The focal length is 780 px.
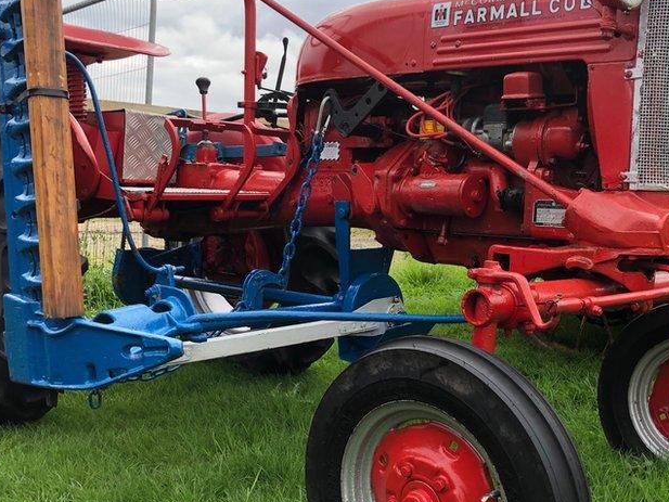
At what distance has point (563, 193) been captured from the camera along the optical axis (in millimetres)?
2575

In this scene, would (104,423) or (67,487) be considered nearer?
(67,487)

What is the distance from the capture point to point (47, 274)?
239 centimetres

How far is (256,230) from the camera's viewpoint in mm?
3913

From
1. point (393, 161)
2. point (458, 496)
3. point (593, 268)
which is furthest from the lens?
point (393, 161)

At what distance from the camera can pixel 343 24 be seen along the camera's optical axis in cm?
318

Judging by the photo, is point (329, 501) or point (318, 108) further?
point (318, 108)

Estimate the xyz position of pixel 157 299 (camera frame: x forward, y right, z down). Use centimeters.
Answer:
(272, -61, 17)

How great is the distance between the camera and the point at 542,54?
2.64m

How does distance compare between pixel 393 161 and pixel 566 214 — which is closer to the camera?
pixel 566 214

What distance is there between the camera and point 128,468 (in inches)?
110

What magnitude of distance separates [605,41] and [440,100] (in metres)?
0.67

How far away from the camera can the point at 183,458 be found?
2940 millimetres

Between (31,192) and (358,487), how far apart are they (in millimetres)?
1366

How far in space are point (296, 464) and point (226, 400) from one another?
0.94 m

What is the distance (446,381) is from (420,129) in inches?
53.4

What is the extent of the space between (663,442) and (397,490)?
132 centimetres

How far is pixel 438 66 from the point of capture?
9.53 ft

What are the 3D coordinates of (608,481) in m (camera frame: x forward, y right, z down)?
(2.59, 0.93, 0.78)

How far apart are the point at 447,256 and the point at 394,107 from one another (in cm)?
64

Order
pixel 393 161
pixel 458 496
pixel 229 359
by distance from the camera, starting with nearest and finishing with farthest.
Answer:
pixel 458 496, pixel 393 161, pixel 229 359

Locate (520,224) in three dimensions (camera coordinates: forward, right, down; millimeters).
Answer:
(2826, 688, -96)

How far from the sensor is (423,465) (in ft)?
6.26
